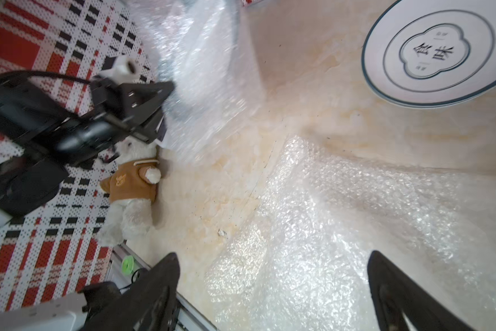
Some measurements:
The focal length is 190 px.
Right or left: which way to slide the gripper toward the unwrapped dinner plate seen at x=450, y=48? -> right
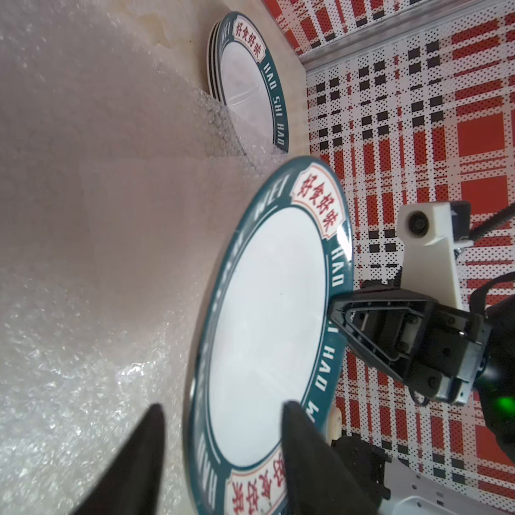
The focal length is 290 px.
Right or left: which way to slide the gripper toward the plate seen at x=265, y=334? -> right
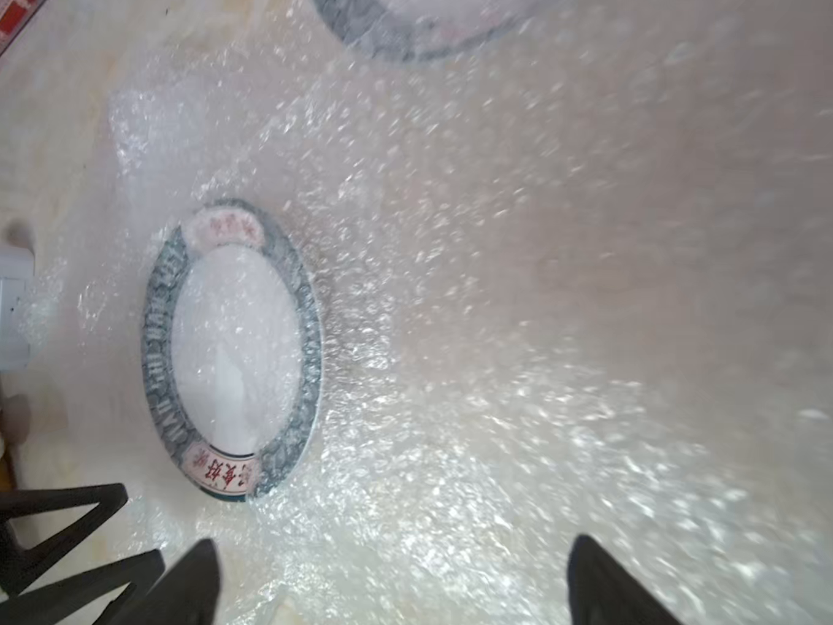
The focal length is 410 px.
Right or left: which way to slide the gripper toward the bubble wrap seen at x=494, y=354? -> right
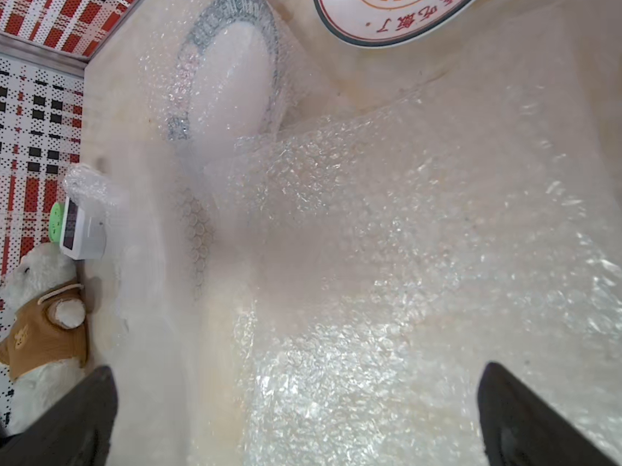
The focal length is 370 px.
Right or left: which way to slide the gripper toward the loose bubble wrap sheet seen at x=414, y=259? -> right
